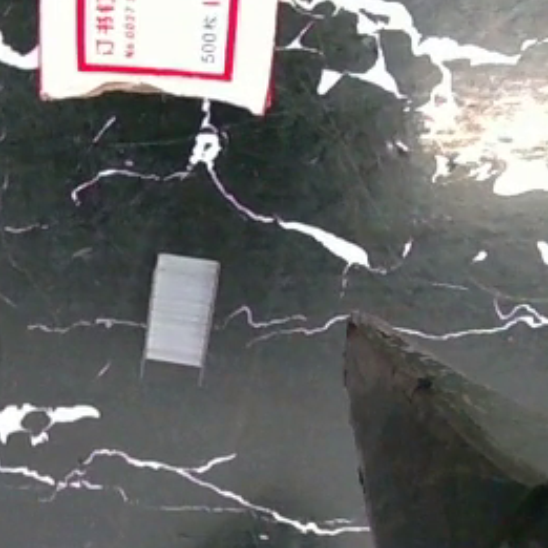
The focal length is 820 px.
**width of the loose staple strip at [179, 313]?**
~1.3 centimeters

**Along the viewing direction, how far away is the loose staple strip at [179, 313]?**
~17.0 centimeters

